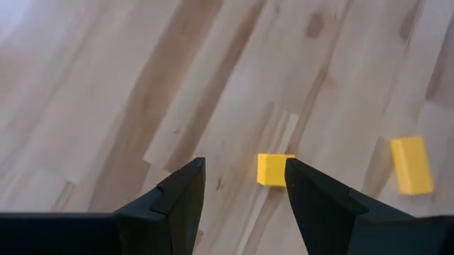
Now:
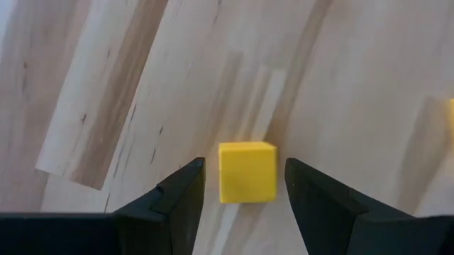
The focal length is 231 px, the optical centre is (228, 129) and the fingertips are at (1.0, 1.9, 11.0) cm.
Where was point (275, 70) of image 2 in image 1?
[292, 114]
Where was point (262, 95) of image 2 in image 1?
[284, 127]
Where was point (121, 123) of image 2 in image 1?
[199, 138]
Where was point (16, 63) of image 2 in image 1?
[142, 96]
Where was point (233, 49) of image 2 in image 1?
[268, 99]
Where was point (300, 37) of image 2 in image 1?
[307, 96]
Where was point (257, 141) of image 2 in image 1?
[280, 154]
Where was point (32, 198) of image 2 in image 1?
[138, 180]
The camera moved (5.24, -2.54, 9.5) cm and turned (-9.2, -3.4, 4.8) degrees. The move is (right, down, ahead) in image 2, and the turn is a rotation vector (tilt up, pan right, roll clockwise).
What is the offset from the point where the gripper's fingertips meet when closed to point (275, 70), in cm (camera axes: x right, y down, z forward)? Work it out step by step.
Same point in image 1: (292, 114)
Lens distortion: small
Corrected for the turn = (292, 114) rotated by (9.2, 3.4, -4.8) degrees = (306, 69)
Parallax in x = 306 - 275 = 31 px
Pixels from centre = 306 - 228 = 78 px
Depth = (focal length * move right - pixels from centre * move ahead) / parallax = (231 * 5.24 - 78 * 9.5) / 31 = (1210.44 - 741) / 31 = 469.44 / 31 = 15.1 cm
Right of the camera = (x - centre x) * depth / focal length = (275 - 228) * 15.1 / 231 = 3.1 cm
Down from the camera = (y - centre y) * depth / focal length = (70 - 129) * 15.1 / 231 = -3.9 cm
From the fingertips = (right, down, depth) - fingertips = (3.1, -3.9, 15.1) - (1.0, 1.9, 11.0) = (2.1, -5.8, 4.1) cm
Between the fingers? no
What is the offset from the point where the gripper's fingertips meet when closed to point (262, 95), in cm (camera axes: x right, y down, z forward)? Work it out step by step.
Same point in image 1: (284, 127)
Lens distortion: small
Corrected for the turn = (284, 127) rotated by (9.2, 3.4, -4.8) degrees = (298, 84)
Parallax in x = 298 - 262 = 36 px
Pixels from centre = 298 - 228 = 70 px
Depth = (focal length * move right - pixels from centre * move ahead) / parallax = (231 * 5.24 - 70 * 9.5) / 36 = (1210.44 - 665) / 36 = 545.44 / 36 = 15.2 cm
Right of the camera = (x - centre x) * depth / focal length = (262 - 228) * 15.2 / 231 = 2.2 cm
Down from the camera = (y - centre y) * depth / focal length = (95 - 129) * 15.2 / 231 = -2.2 cm
From the fingertips = (right, down, depth) - fingertips = (2.2, -2.2, 15.2) - (1.0, 1.9, 11.0) = (1.2, -4.1, 4.2) cm
Between the fingers? no
